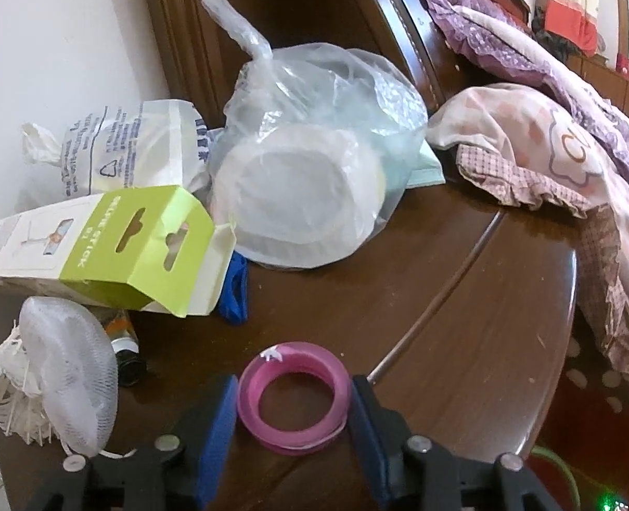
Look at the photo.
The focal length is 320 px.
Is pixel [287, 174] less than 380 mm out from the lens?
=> Yes
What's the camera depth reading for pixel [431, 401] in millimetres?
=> 122
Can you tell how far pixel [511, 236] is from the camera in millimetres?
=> 202
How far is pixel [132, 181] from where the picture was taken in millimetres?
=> 178
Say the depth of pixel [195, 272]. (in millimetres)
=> 129
